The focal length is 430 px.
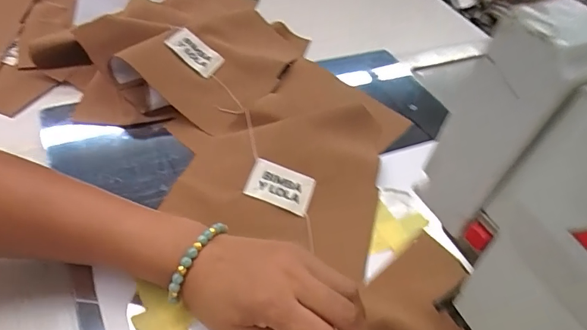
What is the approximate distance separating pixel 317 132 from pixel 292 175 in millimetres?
59

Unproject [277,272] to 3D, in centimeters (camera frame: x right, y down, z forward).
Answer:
(-1.1, 7.0, 27.6)

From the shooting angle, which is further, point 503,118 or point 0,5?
point 0,5

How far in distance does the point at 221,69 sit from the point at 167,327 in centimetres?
29.0

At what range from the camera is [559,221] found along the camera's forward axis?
0.612 feet

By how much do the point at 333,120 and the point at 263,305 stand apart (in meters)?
0.238

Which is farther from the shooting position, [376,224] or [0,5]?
[0,5]

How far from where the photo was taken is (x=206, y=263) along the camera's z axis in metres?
0.302

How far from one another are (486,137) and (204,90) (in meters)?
0.339

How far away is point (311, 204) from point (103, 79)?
0.254m

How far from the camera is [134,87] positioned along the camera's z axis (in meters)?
0.448

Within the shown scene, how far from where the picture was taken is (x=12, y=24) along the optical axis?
0.538m

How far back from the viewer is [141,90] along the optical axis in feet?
1.455

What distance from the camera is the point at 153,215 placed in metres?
0.318

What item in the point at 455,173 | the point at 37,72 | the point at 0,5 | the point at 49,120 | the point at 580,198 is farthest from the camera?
the point at 0,5

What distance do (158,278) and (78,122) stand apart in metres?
0.235

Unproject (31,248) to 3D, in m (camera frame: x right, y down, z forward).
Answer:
(-0.182, 0.058, 0.295)

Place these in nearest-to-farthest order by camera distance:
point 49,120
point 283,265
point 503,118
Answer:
point 503,118, point 283,265, point 49,120

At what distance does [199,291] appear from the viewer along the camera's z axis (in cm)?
28.8

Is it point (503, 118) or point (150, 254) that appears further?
point (150, 254)

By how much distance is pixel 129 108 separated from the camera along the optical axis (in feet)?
1.449

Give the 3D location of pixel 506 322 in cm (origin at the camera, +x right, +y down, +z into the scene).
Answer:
(11.8, 8.7, 23.6)

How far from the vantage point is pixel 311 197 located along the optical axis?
399 mm
